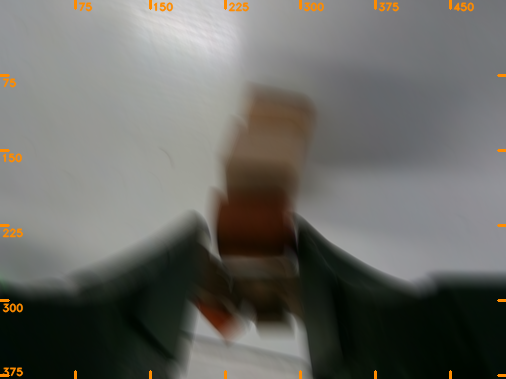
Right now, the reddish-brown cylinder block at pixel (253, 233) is 1.0 in from the gripper tips.
